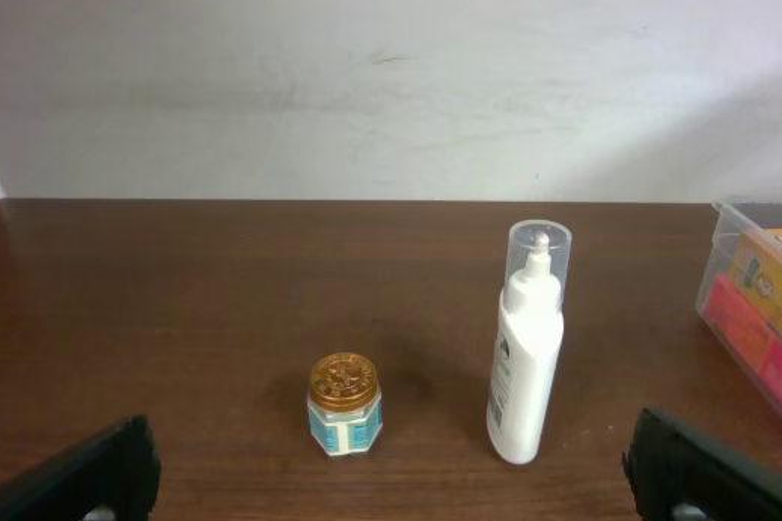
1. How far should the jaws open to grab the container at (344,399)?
4 cm.
